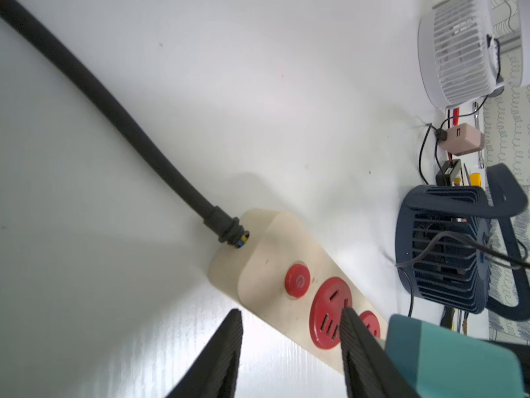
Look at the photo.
The lateral correction needed for the dark blue fan is to the right.
Compared with the fingertips, the pink adapter sits off to the side by 24.4cm to the right.
The along-axis distance from the fingertips to the dark blue fan works out to 10.6cm.
Viewed through the wrist-mounted camera, the pink adapter is displaced vertically from the gripper's boresight by 1.0cm up.
